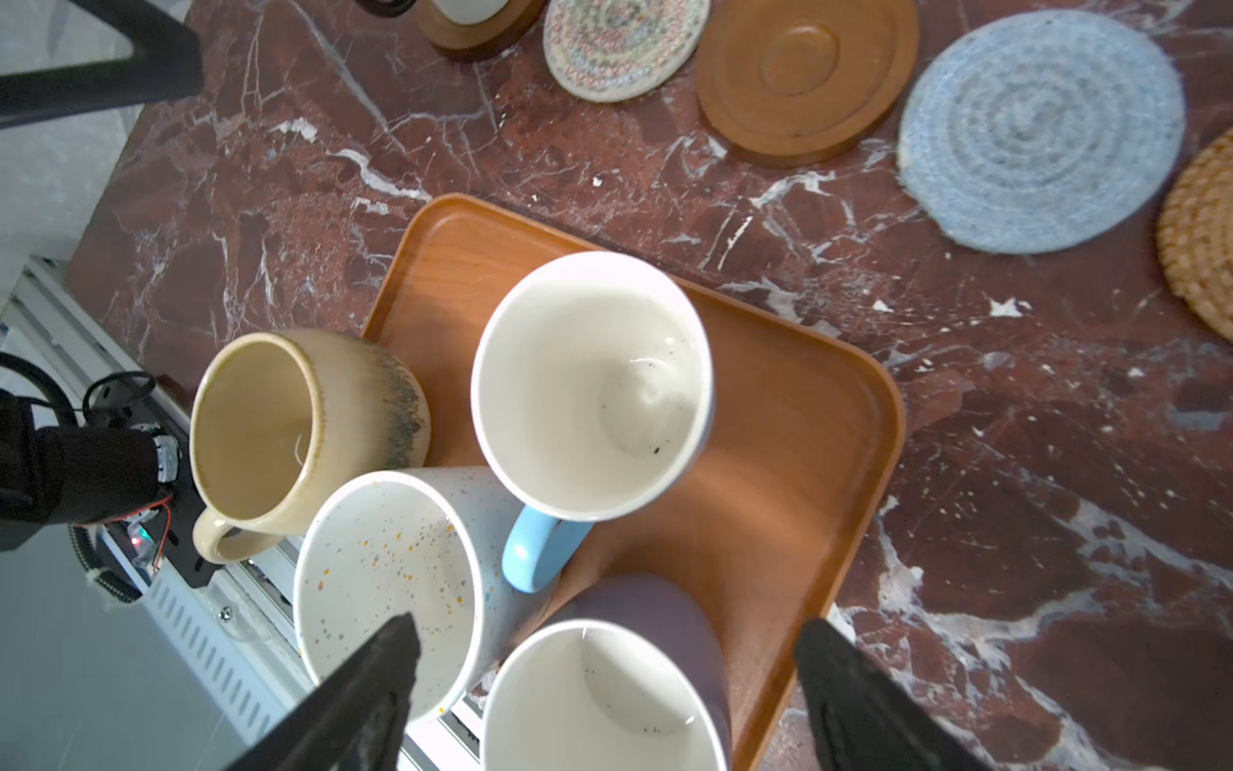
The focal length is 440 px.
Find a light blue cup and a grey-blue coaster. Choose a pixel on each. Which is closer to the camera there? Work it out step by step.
Light blue cup: pixel (610, 440), depth ≈ 23.7 cm
Grey-blue coaster: pixel (1042, 126), depth ≈ 19.8 cm
Comparison: 19.8 < 23.7
Answer: grey-blue coaster
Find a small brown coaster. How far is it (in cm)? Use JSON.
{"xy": [794, 100], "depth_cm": 23.1}
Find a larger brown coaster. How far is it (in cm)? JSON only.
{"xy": [464, 41], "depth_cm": 29.9}
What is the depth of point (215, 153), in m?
0.385
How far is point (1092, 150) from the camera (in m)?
0.192
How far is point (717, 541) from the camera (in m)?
0.221
